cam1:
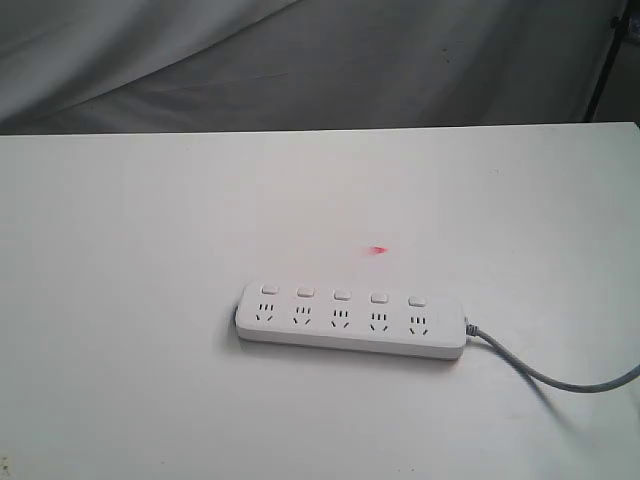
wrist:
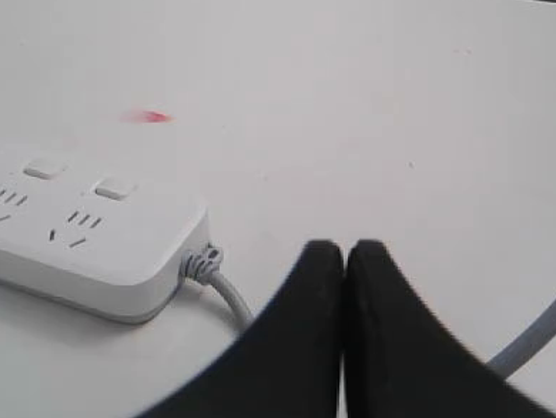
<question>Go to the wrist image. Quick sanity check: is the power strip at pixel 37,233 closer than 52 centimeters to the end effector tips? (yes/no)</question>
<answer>Yes.</answer>
